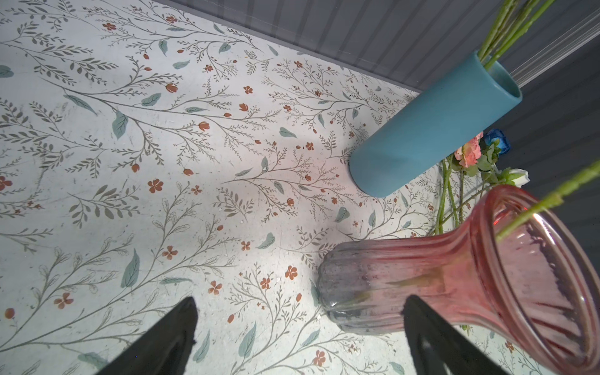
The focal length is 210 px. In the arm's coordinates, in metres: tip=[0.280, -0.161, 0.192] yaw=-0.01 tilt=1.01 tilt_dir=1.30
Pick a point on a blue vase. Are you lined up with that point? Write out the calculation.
Blue vase: pixel (473, 95)
Going straight down, the gripper lands at: (242, 307)
Gap right in the image ≈ 0.183 m
Gap up in the image ≈ 0.179 m
Image right, in the arm's axes = (cos(yaw), sin(yaw)) = (cos(-0.01), sin(-0.01)) = (1.000, -0.010)
Image up, in the arm's axes = (-sin(yaw), cos(yaw)) = (0.010, 1.000)
Move = gap right * image right + gap up * image up = 0.183 * (1.000, -0.010) + 0.179 * (0.010, 1.000) = (0.185, 0.177) m
New position = tip + move = (0.280, -0.161) + (0.185, 0.177) = (0.465, 0.016) m
Distance to move = sqrt(0.185^2 + 0.177^2) = 0.256 m
Lined up (within 0.02 m)? 0.256 >= 0.02, so no
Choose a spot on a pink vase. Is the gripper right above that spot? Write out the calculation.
Pink vase: pixel (522, 287)
Going straight down, the gripper lands at: (242, 307)
Gap right in the image ≈ 0.167 m
Gap up in the image ≈ 0.010 m
Image right, in the arm's axes = (cos(yaw), sin(yaw)) = (cos(-0.01), sin(-0.01)) = (1.000, -0.010)
Image up, in the arm's axes = (-sin(yaw), cos(yaw)) = (0.010, 1.000)
Move = gap right * image right + gap up * image up = 0.167 * (1.000, -0.010) + 0.010 * (0.010, 1.000) = (0.167, 0.008) m
New position = tip + move = (0.280, -0.161) + (0.167, 0.008) = (0.447, -0.153) m
Distance to move = sqrt(0.167^2 + 0.008^2) = 0.167 m
Lined up (within 0.02 m)? 0.167 >= 0.02, so no
